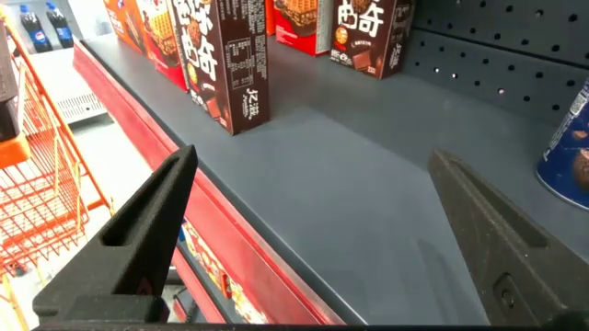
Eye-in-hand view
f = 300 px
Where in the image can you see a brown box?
(225, 63)
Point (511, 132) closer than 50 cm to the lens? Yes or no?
yes
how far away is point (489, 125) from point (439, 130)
5.1 cm
